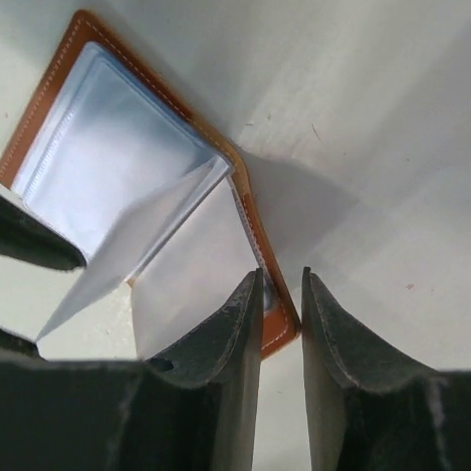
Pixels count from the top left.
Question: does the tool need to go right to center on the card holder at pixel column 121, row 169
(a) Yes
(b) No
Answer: b

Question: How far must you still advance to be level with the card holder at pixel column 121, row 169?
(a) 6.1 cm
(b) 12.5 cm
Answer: a

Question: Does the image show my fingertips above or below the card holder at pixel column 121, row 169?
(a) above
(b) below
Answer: b

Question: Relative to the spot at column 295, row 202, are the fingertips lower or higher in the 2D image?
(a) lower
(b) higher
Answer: a

